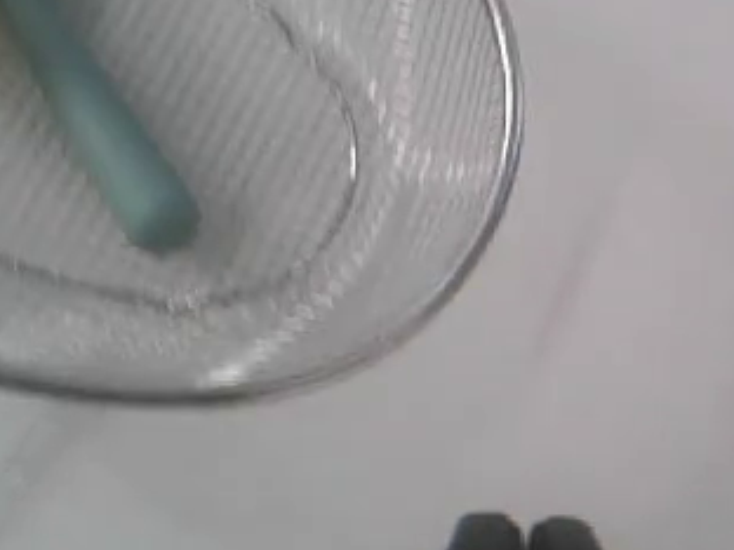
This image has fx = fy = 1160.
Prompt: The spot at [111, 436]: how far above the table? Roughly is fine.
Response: Approximately 0 centimeters.

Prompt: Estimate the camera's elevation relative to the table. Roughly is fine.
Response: Approximately 39 centimeters.

